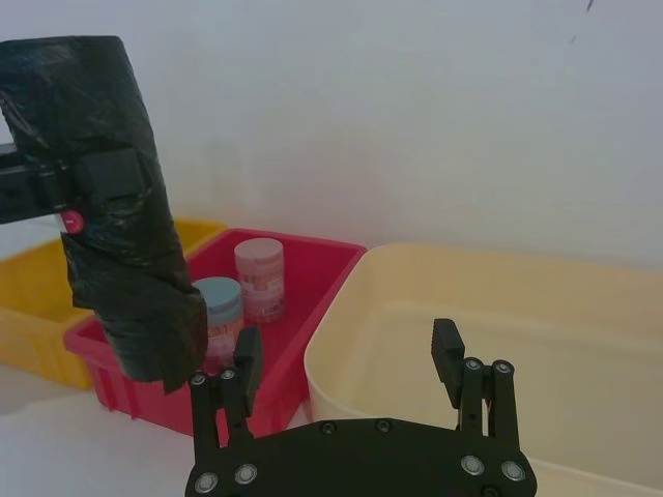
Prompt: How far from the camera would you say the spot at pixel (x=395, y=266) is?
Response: 43.5 cm.

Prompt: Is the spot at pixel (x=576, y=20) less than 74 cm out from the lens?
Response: Yes.

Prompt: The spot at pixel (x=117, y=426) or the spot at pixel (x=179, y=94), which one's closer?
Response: The spot at pixel (x=117, y=426).

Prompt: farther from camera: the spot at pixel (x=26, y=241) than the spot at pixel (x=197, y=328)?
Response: Yes.

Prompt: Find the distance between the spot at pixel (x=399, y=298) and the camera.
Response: 44.5 cm.

